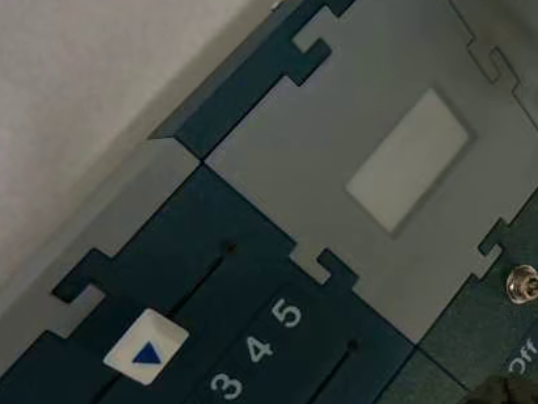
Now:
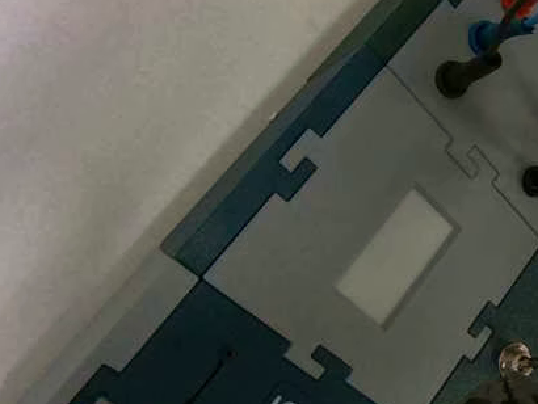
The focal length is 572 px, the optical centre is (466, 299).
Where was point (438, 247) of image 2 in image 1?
[454, 154]
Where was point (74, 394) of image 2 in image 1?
[60, 278]
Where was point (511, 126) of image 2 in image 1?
[535, 31]
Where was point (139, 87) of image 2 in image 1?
out of view
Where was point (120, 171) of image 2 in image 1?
[103, 52]
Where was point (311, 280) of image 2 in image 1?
[320, 176]
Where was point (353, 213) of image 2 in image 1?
[368, 107]
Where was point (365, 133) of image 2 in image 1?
[384, 18]
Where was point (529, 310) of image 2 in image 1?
out of view
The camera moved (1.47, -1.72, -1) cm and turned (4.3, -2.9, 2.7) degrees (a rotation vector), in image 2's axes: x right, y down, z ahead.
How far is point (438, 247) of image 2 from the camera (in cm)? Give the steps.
Match in image 1: (454, 154)
Lens distortion: small
Corrected for the turn = (454, 154) rotated by (-4.3, 2.9, -2.7) degrees = (477, 199)
Parallax in y = 199 - 247 = -48 px
Pixels from centre = 199 - 299 = -100 px
Depth = (focal length × move down - pixels from centre × move ahead) / parallax = (572 × (-1.72) - (-100) × (-1)) / (-48) = (-983.84 - 100) / (-48) = -1083.84 / (-48) = 22.6 cm
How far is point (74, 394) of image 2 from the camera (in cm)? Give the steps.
Match in image 1: (60, 278)
Lens distortion: too large to triangulate
Depth by eye ≈ 16.6 cm
